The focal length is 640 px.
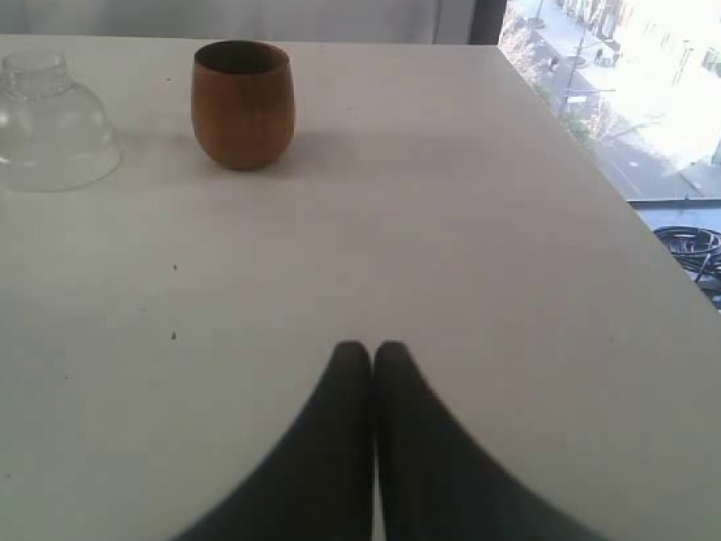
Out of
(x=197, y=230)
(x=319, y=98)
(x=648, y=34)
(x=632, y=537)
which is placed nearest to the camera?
(x=632, y=537)

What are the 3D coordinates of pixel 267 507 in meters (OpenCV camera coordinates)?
(-0.010, 0.025, 0.071)

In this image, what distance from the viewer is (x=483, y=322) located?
382 millimetres

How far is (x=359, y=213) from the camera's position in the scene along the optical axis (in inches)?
18.11

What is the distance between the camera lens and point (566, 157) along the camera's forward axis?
561 millimetres

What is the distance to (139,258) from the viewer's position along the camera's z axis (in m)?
0.397

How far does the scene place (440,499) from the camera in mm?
71

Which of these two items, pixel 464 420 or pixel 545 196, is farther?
pixel 545 196

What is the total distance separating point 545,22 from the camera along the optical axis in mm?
2091

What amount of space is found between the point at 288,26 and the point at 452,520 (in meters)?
0.773

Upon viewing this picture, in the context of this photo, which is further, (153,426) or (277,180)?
(277,180)

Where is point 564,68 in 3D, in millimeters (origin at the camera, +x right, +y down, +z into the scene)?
(674, -667, 2107)

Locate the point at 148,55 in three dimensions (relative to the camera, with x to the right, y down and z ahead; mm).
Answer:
(-218, -220, 651)

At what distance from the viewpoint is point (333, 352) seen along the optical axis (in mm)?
348

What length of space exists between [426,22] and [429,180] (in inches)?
14.52

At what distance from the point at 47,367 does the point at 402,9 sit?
0.615 meters

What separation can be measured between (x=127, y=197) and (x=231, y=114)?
9.3 cm

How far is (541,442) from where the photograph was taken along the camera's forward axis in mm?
318

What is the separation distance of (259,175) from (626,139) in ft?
6.196

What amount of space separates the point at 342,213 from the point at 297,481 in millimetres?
387

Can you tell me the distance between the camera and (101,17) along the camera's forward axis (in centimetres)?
73.0

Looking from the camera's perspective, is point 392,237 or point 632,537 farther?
point 392,237

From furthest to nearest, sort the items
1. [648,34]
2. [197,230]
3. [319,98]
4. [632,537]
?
[648,34]
[319,98]
[197,230]
[632,537]
